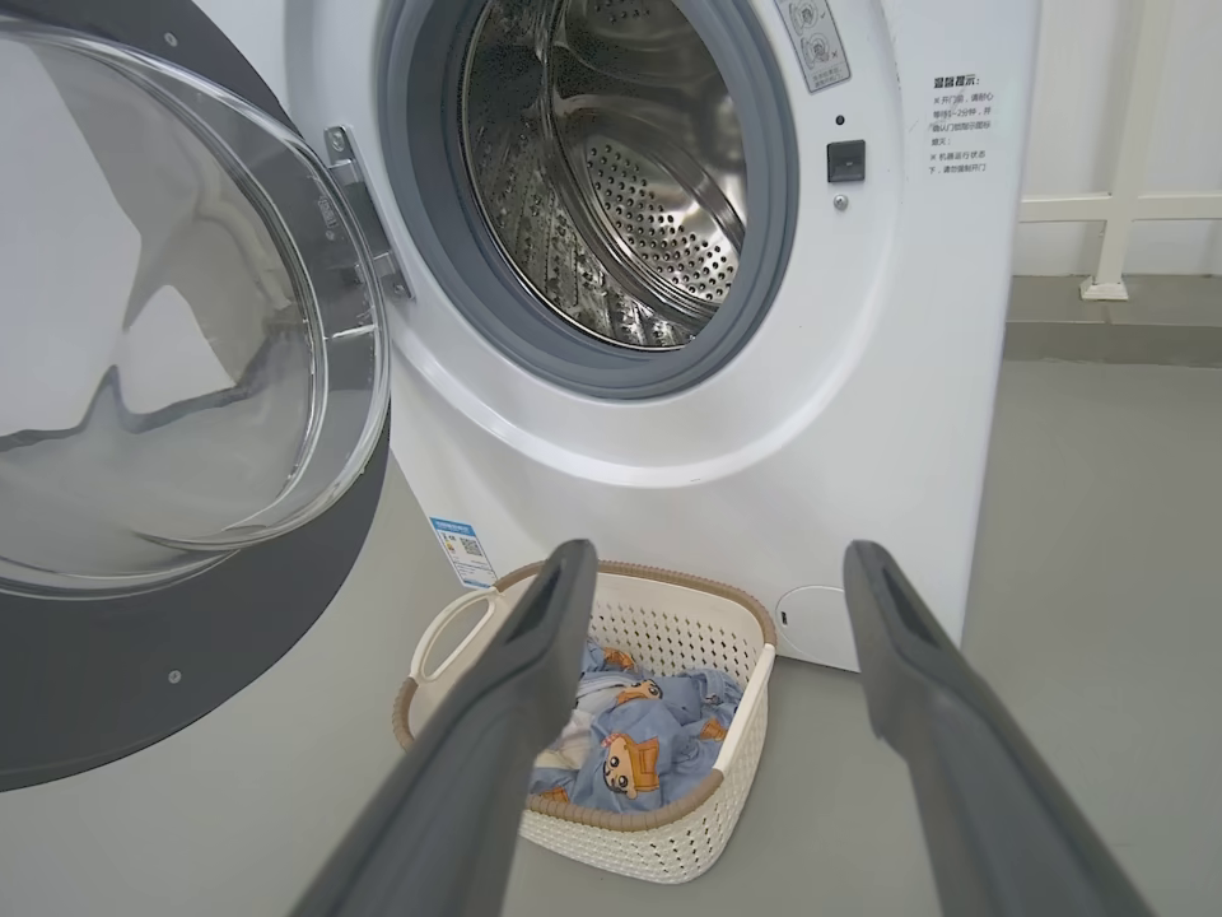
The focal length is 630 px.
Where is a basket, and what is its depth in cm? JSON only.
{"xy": [680, 619], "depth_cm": 57.0}
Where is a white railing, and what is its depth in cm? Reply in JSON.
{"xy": [1115, 208], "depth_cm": 95.2}
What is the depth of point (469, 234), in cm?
52.3
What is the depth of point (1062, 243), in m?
1.06
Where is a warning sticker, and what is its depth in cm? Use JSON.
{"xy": [962, 103], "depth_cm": 29.9}
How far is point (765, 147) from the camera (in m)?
0.36
